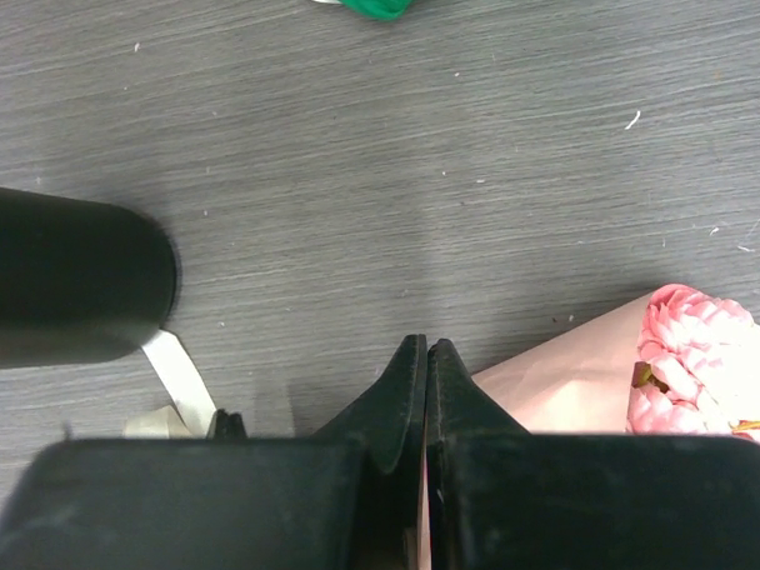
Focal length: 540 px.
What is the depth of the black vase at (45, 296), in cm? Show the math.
Physical span: about 8.6 cm
Edges: (45, 195), (45, 364)
Span in the image = 364 - 195 = 169 px
Distance = focal length * physical span / span in the image = 540 * 8.6 / 169 = 27.5 cm
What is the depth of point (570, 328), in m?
0.292
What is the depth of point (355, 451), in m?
0.041
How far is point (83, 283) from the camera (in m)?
0.270
